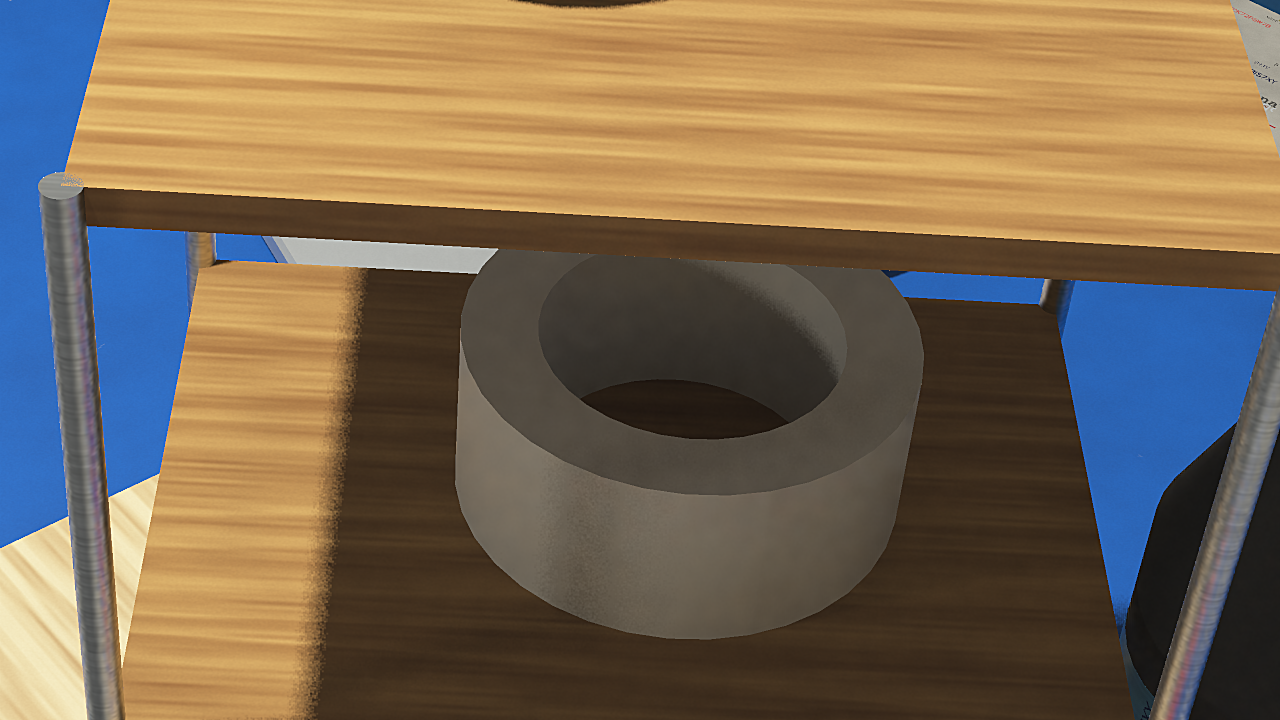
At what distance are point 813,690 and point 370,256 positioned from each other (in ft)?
1.317

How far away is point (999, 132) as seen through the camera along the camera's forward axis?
53.3 centimetres

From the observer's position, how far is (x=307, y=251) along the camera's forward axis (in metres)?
0.984

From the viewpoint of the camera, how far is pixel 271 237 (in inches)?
39.10

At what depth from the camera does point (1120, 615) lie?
0.890 metres

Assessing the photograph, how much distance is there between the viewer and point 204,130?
51.4 centimetres

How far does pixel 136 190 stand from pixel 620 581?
178 mm

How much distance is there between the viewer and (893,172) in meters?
0.520

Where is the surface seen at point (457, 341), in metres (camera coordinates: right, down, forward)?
(-0.049, -0.005, 0.714)

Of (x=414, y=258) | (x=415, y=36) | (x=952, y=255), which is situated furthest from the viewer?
(x=414, y=258)

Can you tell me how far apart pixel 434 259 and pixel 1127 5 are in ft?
1.487

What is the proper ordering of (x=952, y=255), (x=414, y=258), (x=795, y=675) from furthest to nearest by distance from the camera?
(x=414, y=258), (x=795, y=675), (x=952, y=255)

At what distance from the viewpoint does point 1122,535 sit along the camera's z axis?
36.20 inches

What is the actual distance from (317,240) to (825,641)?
1.322ft

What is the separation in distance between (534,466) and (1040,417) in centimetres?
15.9

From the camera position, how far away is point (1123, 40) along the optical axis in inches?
22.14

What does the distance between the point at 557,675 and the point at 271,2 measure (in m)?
0.176

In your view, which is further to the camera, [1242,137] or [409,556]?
[409,556]

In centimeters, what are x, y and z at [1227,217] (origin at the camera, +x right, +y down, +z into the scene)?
(11.5, -2.8, 51.7)

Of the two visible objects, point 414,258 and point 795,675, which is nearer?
point 795,675

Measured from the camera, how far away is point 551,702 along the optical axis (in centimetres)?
61.8

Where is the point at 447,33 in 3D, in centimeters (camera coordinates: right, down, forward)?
(-4.0, -6.7, 54.5)
